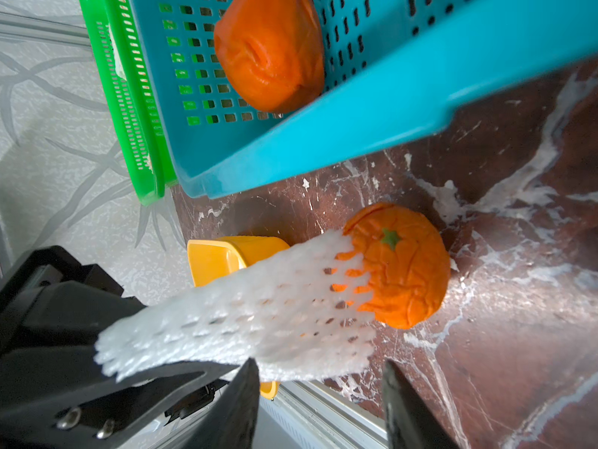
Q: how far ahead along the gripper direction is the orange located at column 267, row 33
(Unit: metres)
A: 0.114
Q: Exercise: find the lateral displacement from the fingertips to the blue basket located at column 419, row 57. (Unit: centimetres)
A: right 1.7
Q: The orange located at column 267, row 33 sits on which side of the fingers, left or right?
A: left
